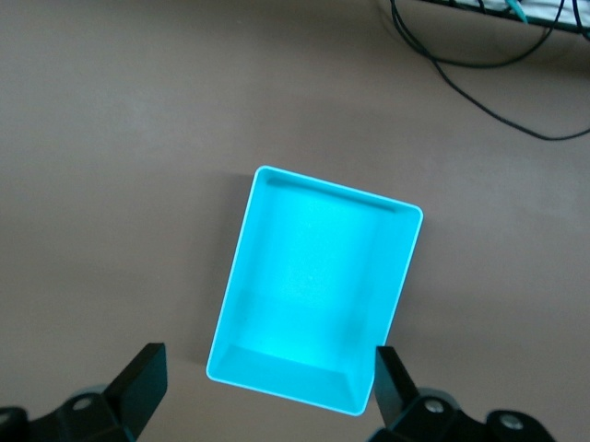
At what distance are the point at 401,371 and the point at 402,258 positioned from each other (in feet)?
1.337

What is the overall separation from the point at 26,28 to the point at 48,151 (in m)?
0.197

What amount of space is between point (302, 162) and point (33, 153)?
44.7cm

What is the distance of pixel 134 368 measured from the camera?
0.126 metres

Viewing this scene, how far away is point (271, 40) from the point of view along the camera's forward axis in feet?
1.874

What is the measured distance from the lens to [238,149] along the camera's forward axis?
58.7 cm

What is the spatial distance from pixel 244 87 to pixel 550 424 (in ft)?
2.585

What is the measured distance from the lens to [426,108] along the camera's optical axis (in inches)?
22.85

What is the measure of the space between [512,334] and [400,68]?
49.1 centimetres

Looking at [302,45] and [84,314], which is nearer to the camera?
[302,45]

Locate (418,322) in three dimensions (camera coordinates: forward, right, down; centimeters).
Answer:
(61.2, 20.8, 17.3)

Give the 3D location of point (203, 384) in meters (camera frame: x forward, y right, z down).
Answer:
(0.622, -0.165, 0.284)

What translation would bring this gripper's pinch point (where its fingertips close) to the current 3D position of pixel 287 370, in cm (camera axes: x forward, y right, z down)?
(42.1, -0.6, 18.4)

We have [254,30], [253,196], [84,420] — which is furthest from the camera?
[254,30]

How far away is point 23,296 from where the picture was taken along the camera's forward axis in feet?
1.995

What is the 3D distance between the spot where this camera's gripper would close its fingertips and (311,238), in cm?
43.8

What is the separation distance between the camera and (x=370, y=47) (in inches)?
22.52

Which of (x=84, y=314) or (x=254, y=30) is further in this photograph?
(x=84, y=314)

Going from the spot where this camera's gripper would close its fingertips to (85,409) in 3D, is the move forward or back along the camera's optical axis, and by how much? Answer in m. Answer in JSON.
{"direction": "back", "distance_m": 0.061}

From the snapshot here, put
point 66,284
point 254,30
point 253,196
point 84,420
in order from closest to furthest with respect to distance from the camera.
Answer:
point 84,420, point 253,196, point 254,30, point 66,284

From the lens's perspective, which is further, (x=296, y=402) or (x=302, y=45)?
(x=296, y=402)

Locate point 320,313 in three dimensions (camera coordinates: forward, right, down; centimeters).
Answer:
(61.1, 4.0, 15.6)

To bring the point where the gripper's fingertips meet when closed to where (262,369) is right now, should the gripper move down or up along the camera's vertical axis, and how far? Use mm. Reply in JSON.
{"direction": "down", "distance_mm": 177}

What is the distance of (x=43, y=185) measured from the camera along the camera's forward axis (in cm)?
59.2

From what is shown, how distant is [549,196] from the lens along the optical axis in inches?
23.33

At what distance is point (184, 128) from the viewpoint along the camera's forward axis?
583 mm

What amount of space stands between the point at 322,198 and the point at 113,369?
18.52 inches
